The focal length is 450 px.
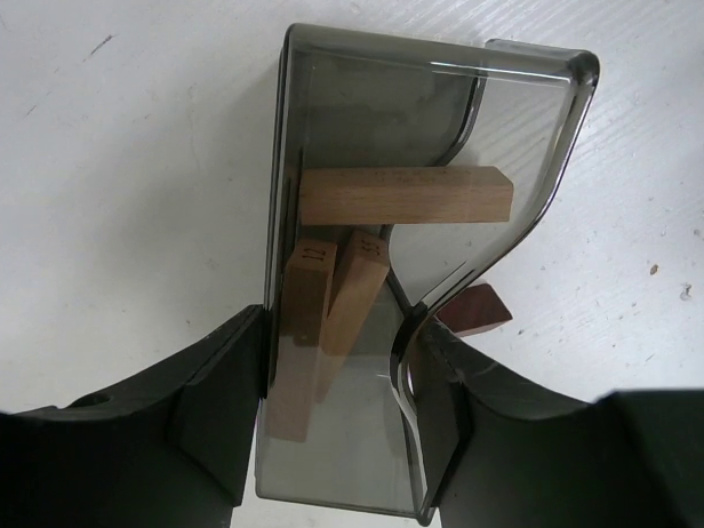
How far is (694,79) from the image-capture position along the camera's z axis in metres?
0.17

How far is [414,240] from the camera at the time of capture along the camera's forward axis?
19.5cm

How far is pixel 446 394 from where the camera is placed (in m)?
0.09

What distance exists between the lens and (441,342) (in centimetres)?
10.7

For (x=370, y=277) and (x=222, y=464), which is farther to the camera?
(x=370, y=277)

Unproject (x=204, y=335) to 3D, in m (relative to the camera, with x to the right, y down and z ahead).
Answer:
(-0.069, 0.033, 0.208)

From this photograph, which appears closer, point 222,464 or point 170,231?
point 222,464

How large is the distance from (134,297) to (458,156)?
148mm

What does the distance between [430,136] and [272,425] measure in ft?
0.38

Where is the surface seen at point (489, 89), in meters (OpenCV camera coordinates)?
(0.049, -0.061, 0.157)

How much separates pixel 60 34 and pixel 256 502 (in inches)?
10.22

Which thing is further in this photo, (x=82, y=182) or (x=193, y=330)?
(x=193, y=330)

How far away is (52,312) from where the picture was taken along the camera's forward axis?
0.634ft

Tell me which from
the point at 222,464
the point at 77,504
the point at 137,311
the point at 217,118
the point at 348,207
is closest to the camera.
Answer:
the point at 77,504

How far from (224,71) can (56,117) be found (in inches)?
2.41

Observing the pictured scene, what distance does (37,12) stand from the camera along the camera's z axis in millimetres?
140

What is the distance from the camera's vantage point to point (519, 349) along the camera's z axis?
0.23 metres

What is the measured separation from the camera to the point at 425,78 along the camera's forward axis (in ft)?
0.49

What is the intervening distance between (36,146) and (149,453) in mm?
144

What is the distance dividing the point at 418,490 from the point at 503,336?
9.3cm

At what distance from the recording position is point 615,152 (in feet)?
0.61

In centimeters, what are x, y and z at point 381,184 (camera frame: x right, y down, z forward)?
(0.9, -2.4, 13.5)

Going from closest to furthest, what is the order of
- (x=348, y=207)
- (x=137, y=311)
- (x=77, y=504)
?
(x=77, y=504)
(x=348, y=207)
(x=137, y=311)
